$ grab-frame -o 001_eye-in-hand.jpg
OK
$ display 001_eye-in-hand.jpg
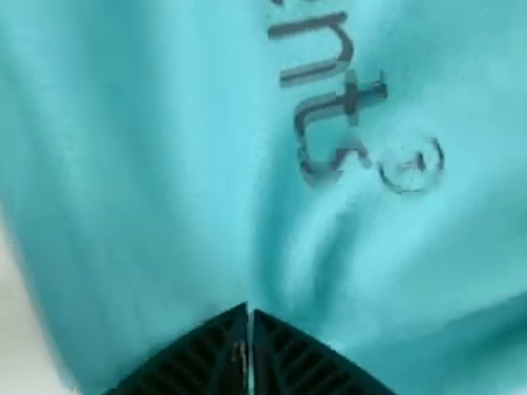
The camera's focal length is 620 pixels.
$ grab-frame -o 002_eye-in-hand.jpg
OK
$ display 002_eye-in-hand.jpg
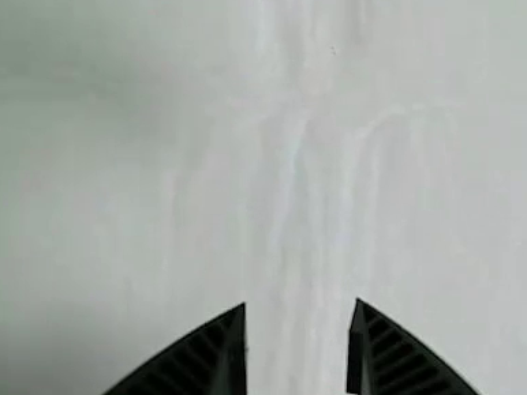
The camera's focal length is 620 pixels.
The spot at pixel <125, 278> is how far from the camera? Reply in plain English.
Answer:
Its depth is about 0.214 m.
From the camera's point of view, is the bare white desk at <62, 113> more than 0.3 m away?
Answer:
No.
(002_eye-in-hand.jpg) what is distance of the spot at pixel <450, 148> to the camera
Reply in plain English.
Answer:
Its depth is about 0.194 m.
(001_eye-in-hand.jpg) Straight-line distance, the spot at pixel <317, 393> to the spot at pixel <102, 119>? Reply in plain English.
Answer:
I'd say 0.064 m.
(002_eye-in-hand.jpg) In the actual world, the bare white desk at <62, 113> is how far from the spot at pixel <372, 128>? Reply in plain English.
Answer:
Estimated: 0.100 m.
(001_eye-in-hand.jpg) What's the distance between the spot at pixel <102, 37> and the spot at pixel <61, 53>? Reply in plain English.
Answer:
It comes to 0.008 m.
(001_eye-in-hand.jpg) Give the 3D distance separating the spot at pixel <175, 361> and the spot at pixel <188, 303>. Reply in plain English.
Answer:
Around 0.018 m.
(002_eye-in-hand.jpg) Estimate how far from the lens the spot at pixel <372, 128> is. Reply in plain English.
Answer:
Depth: 0.195 m.
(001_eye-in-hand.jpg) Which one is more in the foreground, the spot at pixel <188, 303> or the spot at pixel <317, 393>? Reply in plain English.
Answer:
Pretty sure it's the spot at pixel <317, 393>.
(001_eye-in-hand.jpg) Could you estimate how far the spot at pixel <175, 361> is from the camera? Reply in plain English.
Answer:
I'd estimate 0.110 m.
